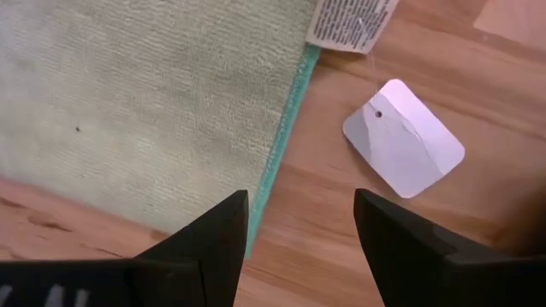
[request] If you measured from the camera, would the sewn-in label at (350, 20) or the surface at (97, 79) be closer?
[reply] Going with the sewn-in label at (350, 20).
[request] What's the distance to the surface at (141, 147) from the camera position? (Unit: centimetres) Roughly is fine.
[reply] It's 15 centimeters away.
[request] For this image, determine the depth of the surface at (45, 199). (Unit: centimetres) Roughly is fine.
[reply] Roughly 18 centimeters from the viewpoint.
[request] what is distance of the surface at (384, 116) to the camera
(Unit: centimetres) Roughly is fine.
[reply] 12 centimeters from the camera.
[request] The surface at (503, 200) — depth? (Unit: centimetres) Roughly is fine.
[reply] 13 centimeters.
